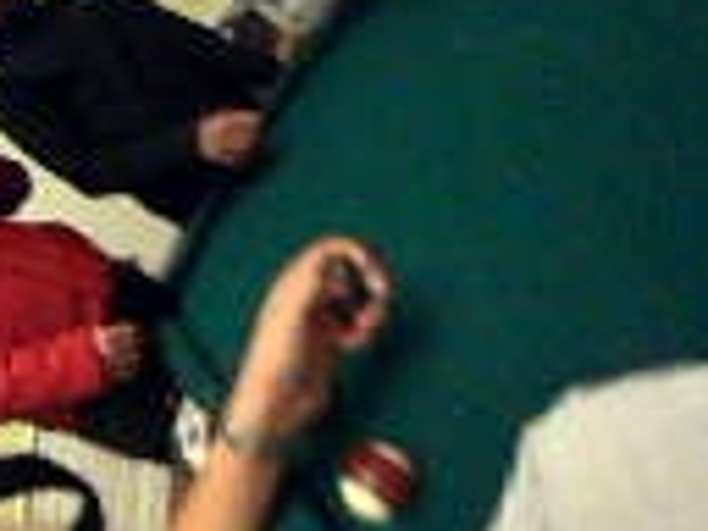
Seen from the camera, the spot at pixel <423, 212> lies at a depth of 16.4 in.
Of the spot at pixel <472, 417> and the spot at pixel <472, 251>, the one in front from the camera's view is the spot at pixel <472, 417>.
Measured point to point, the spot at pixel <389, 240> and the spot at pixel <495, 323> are 6.0 in apart.
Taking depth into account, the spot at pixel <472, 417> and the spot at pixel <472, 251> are 5.2 in apart.
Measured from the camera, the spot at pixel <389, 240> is 17.1 in away.
